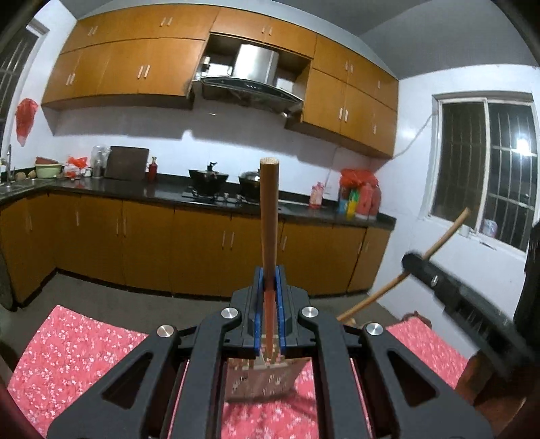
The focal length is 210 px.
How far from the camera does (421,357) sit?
0.406 m

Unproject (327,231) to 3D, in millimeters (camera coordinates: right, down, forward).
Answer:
(460, 93, 1614)

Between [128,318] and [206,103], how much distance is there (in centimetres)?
184.5

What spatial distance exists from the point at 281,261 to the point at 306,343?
5.036 ft

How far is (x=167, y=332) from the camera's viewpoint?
0.063 meters

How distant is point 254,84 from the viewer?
4.196 ft

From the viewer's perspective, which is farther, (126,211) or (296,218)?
(296,218)

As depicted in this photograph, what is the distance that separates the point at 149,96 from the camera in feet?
3.931

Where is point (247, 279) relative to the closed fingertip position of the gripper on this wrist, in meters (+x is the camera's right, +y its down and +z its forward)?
(-0.168, 0.418, 1.403)

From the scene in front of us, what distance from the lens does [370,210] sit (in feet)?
6.456

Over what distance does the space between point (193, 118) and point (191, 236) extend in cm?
108.3

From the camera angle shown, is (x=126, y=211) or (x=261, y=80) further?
(x=261, y=80)

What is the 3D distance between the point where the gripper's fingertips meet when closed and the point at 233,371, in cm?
21.6

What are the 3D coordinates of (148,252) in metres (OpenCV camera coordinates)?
(-0.840, 0.229, 1.262)

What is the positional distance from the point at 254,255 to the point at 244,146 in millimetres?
1001

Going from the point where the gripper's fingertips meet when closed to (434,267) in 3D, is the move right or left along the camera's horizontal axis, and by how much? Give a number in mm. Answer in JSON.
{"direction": "right", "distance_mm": 129}

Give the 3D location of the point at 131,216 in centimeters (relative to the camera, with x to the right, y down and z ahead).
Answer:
(-91.2, -1.6, 116.7)

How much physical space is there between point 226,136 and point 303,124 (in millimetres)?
686

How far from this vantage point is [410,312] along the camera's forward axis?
146.8 centimetres

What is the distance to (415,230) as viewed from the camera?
1.587 metres

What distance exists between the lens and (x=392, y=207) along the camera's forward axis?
188.5 centimetres

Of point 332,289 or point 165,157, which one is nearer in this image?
point 165,157

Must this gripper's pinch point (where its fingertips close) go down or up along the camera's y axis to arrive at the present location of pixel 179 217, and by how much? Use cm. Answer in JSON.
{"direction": "up", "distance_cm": 4.6}

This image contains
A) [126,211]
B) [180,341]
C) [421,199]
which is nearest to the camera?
[180,341]

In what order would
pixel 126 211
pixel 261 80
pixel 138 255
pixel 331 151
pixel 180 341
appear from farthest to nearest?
pixel 331 151
pixel 261 80
pixel 138 255
pixel 126 211
pixel 180 341

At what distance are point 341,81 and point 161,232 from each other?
6.376 feet

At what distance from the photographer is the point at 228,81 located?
48.40 inches
